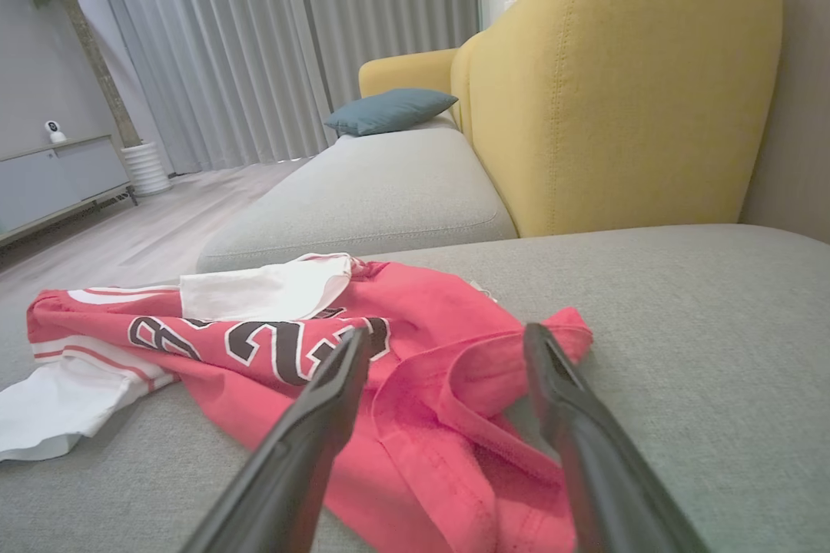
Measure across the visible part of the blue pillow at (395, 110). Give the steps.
True size ≈ 54.0 cm
Edge pixels: (333, 128), (449, 95)
Apparent size = √((449 − 333)² + (128 − 95)²) = 121 px
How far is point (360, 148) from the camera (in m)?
1.20
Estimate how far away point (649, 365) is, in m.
0.23
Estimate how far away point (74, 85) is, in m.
2.57
